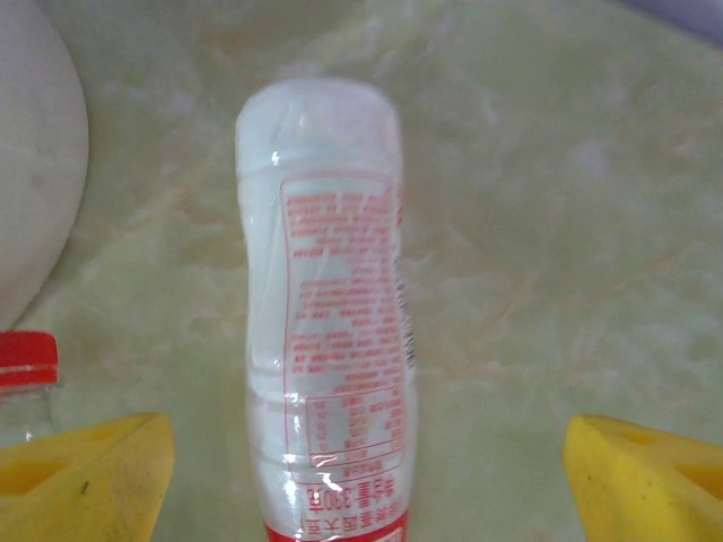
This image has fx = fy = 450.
Tell me which of the point at column 345, row 296 and the point at column 199, row 411 is more distant from the lens.

the point at column 199, row 411

Could you check if the red-print label at column 329, row 340 is closer to the camera than 8.9 cm? Return a boolean.

false

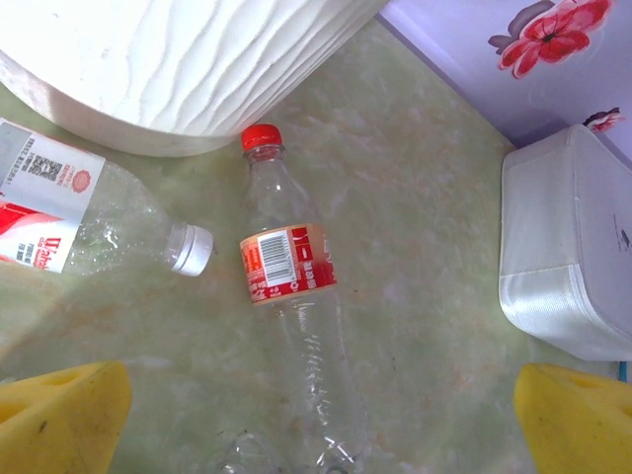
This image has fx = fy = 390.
Tell me which of the white-capped bottle at column 90, row 218 and the red-capped bottle at column 291, row 297 is more distant from the lens.

the red-capped bottle

Could you check if the bin at column 179, row 59 is closer to the camera than 9 cm? Return a boolean.

false

